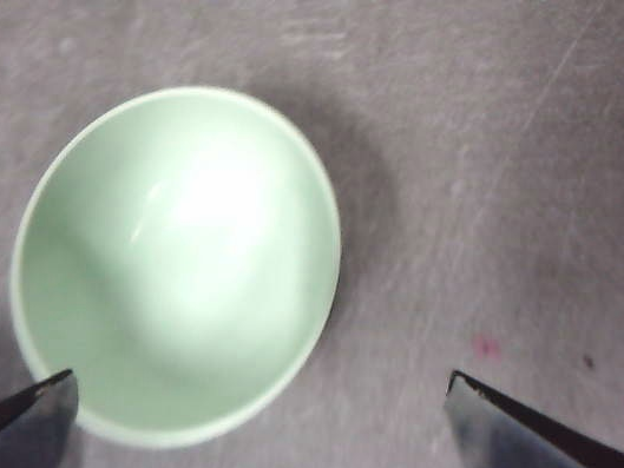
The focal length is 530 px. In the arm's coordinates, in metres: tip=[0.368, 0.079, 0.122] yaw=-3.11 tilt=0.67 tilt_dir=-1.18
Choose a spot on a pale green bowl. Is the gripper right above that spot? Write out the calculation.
Pale green bowl: at (176, 262)
Where the gripper would land: (327, 398)
Gap right in the picture ≈ -0.074 m
Gap up in the picture ≈ 0.065 m
Picture right, in the arm's axes = (cos(yaw), sin(yaw)) = (cos(-3.11), sin(-3.11)) = (-1.000, -0.032)
Picture up, in the arm's axes = (-sin(yaw), cos(yaw)) = (0.032, -1.000)
Move = gap right × picture right + gap up × picture up = -0.074 × (-1.000, -0.032) + 0.065 × (0.032, -1.000) = (0.076, -0.063) m
New position = tip + move = (0.368, 0.079) + (0.076, -0.063) = (0.444, 0.016) m
Length of the move = √(0.076² + (-0.063)²) = 0.099 m
Lined up (within 0.02 m)? 0.099 ≥ 0.02, so no
